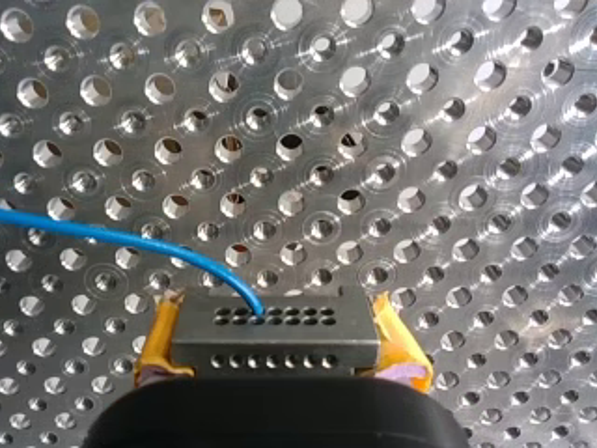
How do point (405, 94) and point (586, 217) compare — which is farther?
point (586, 217)

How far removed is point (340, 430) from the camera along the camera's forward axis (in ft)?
0.241

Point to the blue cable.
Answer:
(53, 224)

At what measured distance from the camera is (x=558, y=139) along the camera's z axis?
0.185 meters

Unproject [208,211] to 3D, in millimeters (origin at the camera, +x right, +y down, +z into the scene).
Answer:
(-31, -4, 193)

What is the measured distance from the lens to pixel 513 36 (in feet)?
0.560

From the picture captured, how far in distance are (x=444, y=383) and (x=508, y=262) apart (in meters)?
0.061

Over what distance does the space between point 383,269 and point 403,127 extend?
0.053 metres

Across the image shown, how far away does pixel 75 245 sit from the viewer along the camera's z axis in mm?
198

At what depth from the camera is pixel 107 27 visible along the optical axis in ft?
0.542

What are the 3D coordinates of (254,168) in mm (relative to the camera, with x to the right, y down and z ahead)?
(-15, -18, 187)

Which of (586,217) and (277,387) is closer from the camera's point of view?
(277,387)

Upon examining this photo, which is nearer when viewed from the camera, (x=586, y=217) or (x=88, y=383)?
(x=586, y=217)

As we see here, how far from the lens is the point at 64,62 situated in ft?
0.556

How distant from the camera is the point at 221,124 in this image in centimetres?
18.0

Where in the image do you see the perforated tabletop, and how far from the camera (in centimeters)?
[472, 140], 18.5 centimeters

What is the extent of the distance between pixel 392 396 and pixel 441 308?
140 millimetres

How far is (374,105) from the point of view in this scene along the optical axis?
17.9cm

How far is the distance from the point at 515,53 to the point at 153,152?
115mm
